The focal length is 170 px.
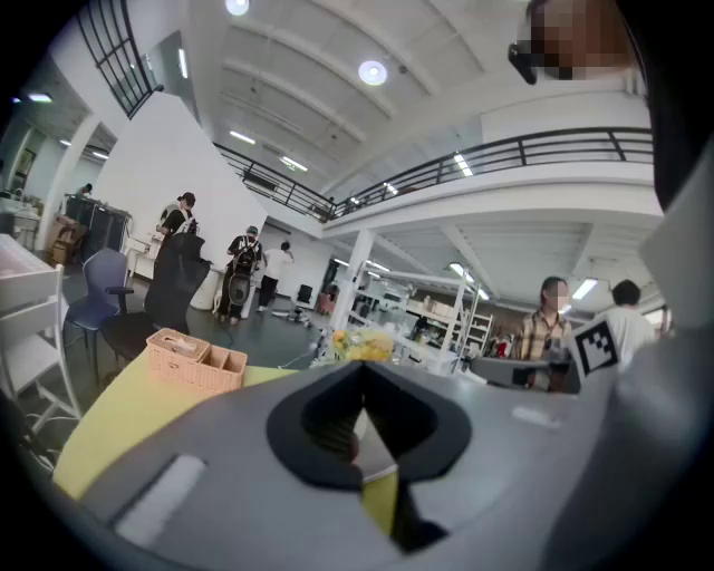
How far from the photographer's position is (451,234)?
235.3 cm

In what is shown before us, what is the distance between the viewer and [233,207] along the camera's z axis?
2501 millimetres

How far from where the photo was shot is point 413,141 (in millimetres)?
3394

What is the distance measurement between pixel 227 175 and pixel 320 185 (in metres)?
4.231

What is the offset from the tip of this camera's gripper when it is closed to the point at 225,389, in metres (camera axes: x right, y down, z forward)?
(-0.415, 0.282, 0.271)

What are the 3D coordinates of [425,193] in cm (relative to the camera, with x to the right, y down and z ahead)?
(96.0, -125.7, 217.8)

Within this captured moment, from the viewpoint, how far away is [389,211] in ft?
9.214

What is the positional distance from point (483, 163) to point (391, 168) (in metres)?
3.174

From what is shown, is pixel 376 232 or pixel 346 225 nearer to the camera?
pixel 376 232

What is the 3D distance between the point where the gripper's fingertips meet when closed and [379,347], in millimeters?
307

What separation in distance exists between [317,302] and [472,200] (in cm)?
537.5

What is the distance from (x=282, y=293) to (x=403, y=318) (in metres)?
4.230

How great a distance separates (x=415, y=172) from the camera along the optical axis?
308.1 centimetres

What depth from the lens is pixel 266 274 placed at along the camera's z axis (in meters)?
3.595

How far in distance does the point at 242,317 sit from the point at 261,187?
141.10 inches

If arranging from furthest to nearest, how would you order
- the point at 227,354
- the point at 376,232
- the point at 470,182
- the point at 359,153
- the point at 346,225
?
the point at 359,153 → the point at 346,225 → the point at 376,232 → the point at 470,182 → the point at 227,354

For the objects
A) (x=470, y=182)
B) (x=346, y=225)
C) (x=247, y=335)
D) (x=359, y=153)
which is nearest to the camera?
(x=470, y=182)

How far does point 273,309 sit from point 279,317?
22.61 inches

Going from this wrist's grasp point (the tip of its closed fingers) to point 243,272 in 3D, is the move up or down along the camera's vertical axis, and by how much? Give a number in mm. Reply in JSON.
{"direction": "up", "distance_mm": 167}

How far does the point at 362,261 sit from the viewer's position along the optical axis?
326.2 cm

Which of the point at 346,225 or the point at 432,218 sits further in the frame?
the point at 346,225

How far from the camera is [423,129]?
2983 mm

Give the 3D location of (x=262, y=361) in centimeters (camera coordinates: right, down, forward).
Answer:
(-110.4, 93.7, 167.1)

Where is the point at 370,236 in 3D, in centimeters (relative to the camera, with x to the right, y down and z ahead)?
(24.1, -87.7, 331.0)

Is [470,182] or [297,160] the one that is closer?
[470,182]

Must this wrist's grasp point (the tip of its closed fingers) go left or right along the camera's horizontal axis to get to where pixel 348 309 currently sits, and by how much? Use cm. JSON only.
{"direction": "left", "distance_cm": 20.5}

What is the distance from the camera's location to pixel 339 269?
591.6 centimetres
